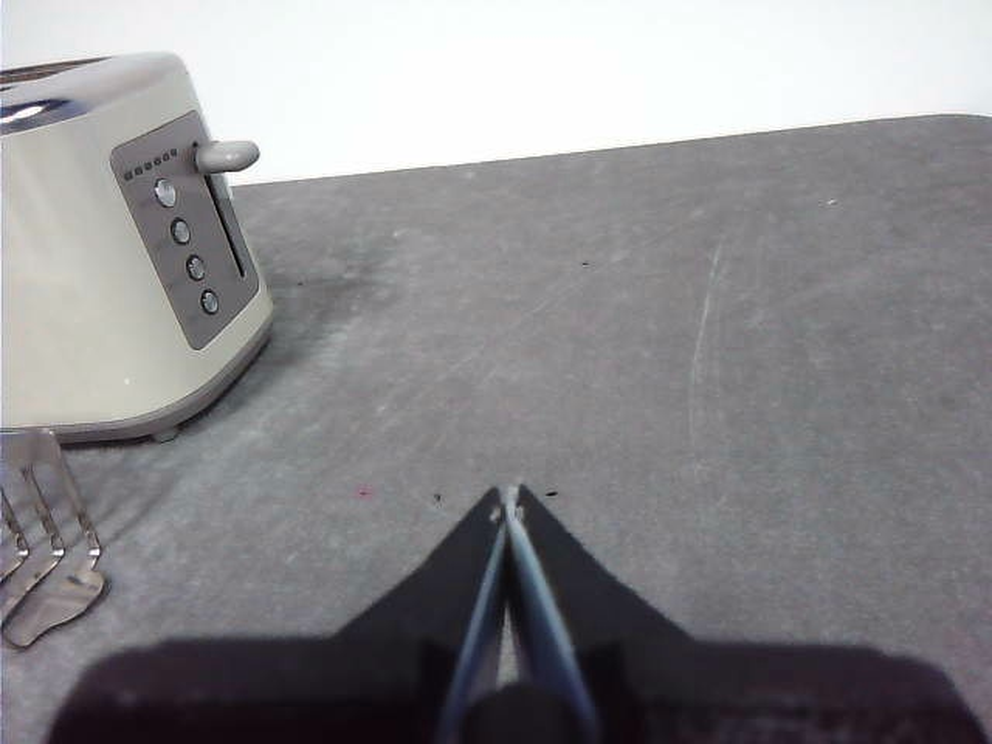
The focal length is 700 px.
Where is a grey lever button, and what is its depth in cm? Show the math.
Location: (219, 155)
Endpoints: (196, 158), (256, 158)
Apparent size = 256 - 196 = 60 px
Real size ≈ 3.1 cm
Distance from the camera = focal length · real size / apparent size = 700 · 3.1 / 60 = 36.2 cm
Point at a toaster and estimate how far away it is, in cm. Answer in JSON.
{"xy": [140, 306], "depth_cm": 34.8}
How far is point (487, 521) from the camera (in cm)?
11.1
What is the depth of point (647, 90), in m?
0.71
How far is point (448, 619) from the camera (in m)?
0.08
